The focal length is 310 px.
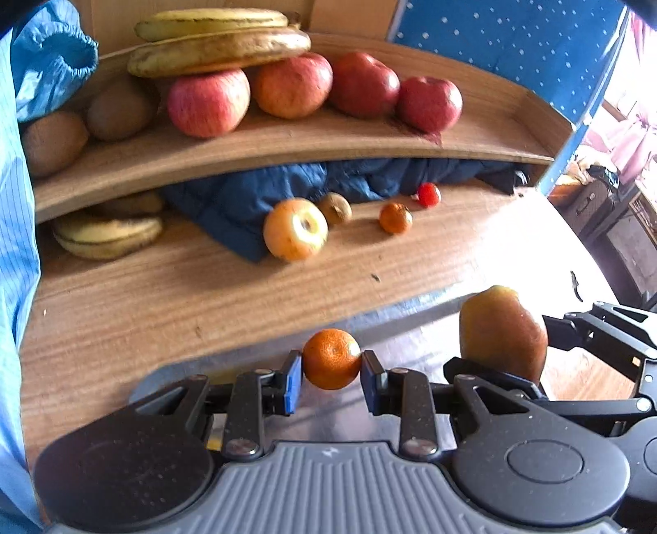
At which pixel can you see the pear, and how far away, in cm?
(503,332), 13.2 cm

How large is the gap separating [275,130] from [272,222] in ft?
0.267

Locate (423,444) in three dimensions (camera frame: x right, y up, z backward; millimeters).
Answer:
(21, -37, -61)

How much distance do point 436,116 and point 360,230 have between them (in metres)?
0.135

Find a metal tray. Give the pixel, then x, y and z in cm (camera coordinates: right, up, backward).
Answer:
[410,312], at (5.8, -2.1, -21.9)

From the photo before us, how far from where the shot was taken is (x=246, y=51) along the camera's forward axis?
148 mm

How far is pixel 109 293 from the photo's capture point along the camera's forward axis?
0.188 metres

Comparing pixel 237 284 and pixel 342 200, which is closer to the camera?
pixel 237 284

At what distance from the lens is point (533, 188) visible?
414 millimetres

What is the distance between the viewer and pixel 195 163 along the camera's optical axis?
0.185 m

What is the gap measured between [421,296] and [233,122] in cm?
19.3

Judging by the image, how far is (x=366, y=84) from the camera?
0.223m

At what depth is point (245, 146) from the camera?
203mm

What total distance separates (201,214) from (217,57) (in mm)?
127

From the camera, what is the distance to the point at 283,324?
0.209 metres

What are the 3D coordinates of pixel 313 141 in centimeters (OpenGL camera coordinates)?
(-1.5, 11.4, -22.3)

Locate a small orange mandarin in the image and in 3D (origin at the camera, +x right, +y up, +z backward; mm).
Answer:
(332, 358), at (0, -35, -142)

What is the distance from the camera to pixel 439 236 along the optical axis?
0.958 feet

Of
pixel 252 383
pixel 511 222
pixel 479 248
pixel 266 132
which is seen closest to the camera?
pixel 252 383
